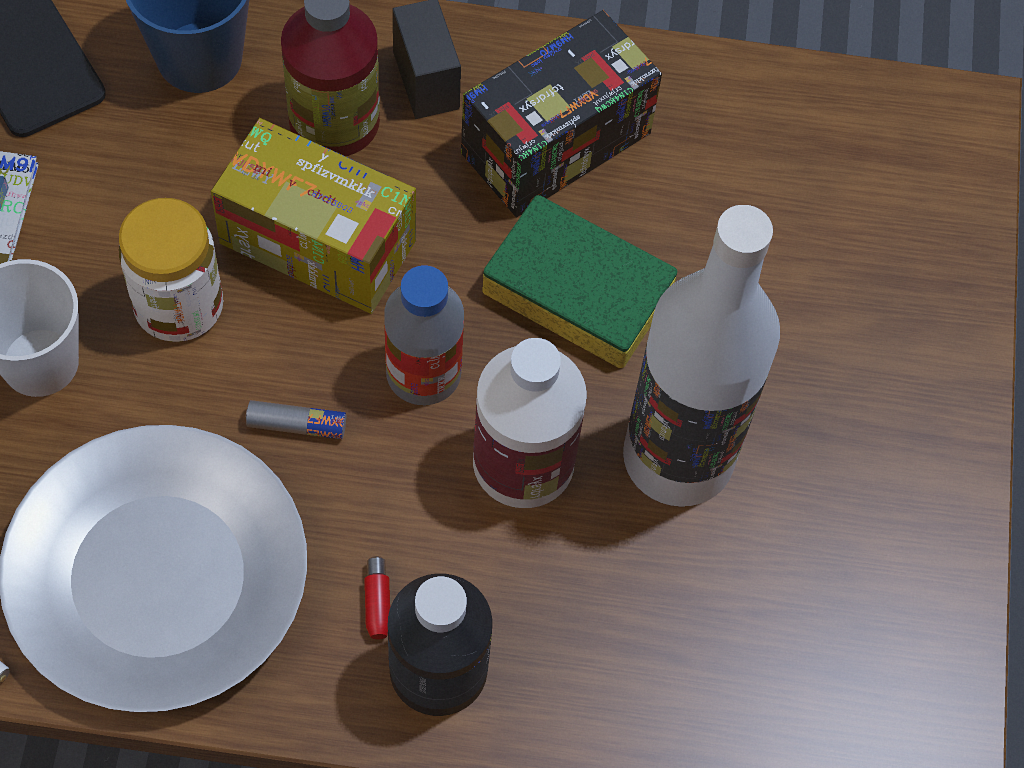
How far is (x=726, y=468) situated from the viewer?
51.10 inches

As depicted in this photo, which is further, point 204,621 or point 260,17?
point 260,17

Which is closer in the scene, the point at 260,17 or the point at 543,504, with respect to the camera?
the point at 543,504

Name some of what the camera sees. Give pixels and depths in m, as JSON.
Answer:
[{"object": "box", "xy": [315, 215], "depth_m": 1.335}, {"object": "bottle", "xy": [423, 337], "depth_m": 1.276}]

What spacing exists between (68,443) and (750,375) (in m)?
0.469

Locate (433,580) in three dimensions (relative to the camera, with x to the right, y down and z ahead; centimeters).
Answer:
(-4.6, 11.5, 116.7)

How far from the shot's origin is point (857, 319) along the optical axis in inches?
55.16

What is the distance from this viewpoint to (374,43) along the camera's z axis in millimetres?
1365

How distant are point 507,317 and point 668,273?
0.116 meters

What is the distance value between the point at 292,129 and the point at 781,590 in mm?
481

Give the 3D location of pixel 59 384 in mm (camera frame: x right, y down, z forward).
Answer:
(-304, 0, 1340)

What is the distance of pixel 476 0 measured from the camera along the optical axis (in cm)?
230.6

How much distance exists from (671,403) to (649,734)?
21.8 centimetres

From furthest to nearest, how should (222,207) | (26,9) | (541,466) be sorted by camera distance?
(26,9) → (222,207) → (541,466)

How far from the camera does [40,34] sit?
146.6 centimetres

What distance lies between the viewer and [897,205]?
1.444 m

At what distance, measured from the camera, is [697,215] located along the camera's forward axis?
1.433 metres

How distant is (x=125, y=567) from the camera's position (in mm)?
1293
